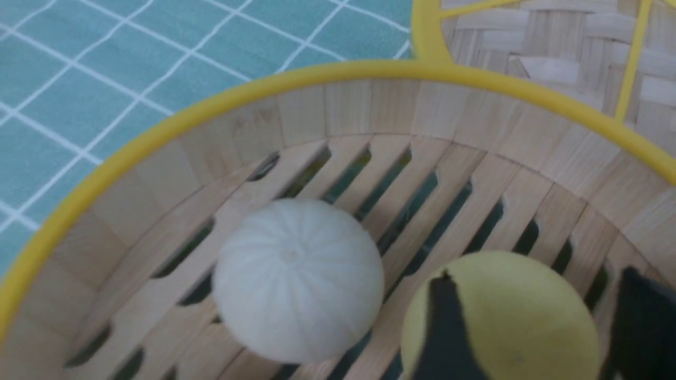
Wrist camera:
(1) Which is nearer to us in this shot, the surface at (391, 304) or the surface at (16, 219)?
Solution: Of the surface at (16, 219) and the surface at (391, 304), the one nearer the lens is the surface at (391, 304).
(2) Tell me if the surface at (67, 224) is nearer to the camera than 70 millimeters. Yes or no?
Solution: no
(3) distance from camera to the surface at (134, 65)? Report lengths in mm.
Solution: The estimated depth of the surface at (134, 65) from the camera is 281 millimeters.
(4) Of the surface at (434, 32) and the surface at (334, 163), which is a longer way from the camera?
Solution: Of the surface at (434, 32) and the surface at (334, 163), the more remote from the camera is the surface at (434, 32).
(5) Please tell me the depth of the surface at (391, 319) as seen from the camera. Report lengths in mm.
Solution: In this image, the depth of the surface at (391, 319) is roughly 169 millimeters.
